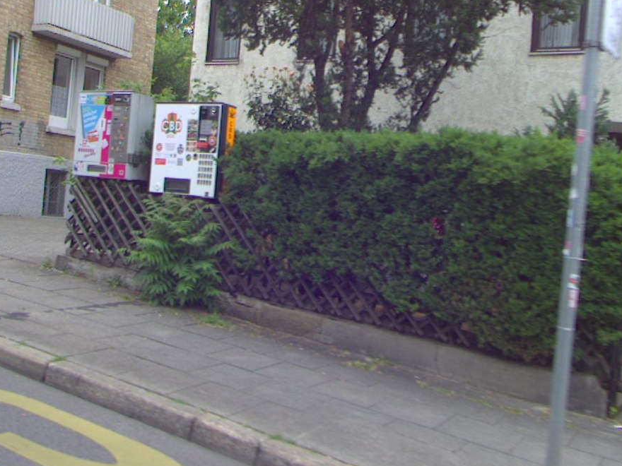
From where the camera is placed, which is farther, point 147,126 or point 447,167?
point 147,126

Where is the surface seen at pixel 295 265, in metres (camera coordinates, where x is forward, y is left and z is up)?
(7.01, 0.16, -0.30)

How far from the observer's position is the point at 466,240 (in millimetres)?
6047

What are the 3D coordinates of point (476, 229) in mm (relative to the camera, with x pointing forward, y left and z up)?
(5976, -1400, 33)

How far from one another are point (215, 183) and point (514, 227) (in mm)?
3352

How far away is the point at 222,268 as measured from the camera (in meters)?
7.63

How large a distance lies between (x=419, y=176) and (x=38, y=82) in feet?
45.4

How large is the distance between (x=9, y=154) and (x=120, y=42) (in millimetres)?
4478

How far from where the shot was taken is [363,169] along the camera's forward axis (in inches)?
256

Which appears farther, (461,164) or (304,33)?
(304,33)

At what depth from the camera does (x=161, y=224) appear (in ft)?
25.0

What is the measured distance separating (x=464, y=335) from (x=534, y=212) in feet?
4.19

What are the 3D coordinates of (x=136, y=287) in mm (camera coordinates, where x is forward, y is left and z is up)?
(8147, 2048, -606)

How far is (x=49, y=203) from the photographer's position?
1810cm

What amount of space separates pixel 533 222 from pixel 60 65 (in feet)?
58.1

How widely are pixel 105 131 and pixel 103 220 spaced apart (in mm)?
1068

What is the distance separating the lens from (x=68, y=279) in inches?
331

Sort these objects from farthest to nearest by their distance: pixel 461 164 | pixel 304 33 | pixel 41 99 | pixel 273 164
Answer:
pixel 41 99
pixel 304 33
pixel 273 164
pixel 461 164

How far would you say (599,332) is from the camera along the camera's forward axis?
5670mm

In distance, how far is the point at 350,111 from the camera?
880cm

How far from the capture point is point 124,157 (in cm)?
822

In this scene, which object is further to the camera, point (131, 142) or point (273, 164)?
point (131, 142)

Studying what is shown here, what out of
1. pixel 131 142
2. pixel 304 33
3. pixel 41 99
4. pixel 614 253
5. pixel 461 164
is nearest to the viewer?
pixel 614 253
